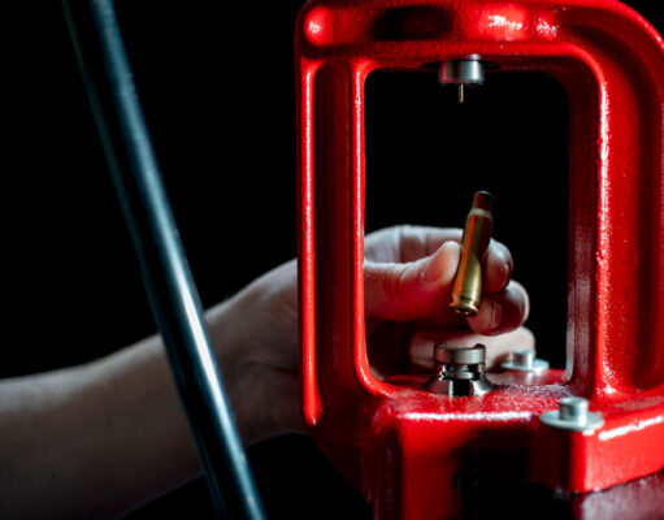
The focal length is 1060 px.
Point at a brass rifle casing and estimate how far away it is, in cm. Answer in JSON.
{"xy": [473, 256], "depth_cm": 41.4}
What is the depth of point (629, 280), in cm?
38.9
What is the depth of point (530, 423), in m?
0.36
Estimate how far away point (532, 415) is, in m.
0.36
